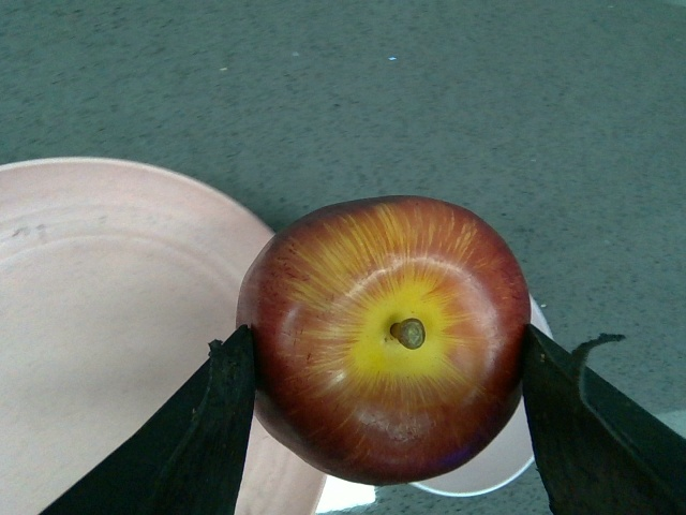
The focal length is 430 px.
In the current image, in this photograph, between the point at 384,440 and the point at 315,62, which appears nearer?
the point at 384,440

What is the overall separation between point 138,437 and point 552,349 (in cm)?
8.0

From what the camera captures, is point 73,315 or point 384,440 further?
point 73,315

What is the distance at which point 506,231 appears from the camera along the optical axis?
0.306 meters

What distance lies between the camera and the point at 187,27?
0.276 m

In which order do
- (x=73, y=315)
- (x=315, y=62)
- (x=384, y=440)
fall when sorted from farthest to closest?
1. (x=315, y=62)
2. (x=73, y=315)
3. (x=384, y=440)

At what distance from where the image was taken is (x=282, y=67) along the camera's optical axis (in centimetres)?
28.9

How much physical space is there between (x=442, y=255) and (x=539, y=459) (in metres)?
0.048

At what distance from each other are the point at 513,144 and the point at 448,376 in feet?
0.949

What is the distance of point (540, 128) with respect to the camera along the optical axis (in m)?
0.348

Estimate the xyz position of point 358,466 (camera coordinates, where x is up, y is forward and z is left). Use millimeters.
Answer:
(-44, 93, -4)

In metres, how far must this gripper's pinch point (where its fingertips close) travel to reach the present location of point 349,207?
0.033

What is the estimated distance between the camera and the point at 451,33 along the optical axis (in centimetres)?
34.9

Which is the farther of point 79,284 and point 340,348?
point 79,284

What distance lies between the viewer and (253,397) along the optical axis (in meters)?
0.093

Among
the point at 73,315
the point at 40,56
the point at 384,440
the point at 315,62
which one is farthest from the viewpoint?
the point at 315,62

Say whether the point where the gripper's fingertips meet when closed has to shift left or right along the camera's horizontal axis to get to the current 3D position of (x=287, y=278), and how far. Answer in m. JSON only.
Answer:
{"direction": "left", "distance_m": 0.022}

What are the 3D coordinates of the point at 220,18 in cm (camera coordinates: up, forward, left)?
(16.5, 28.6, 8.2)

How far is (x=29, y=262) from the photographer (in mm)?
200

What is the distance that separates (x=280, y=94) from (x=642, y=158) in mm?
320

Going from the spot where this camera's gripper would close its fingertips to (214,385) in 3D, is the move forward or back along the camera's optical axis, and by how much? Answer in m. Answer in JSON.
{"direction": "back", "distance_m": 0.025}

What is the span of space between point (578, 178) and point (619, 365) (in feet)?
0.482

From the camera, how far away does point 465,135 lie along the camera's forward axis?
32.2 cm

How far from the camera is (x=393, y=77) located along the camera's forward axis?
0.317 m

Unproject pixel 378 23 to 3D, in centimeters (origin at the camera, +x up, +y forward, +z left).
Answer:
(18.6, 32.8, -2.8)

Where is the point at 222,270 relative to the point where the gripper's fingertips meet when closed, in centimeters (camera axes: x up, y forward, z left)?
(1.5, 12.1, 7.3)

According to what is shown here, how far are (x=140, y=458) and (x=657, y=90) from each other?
521 millimetres
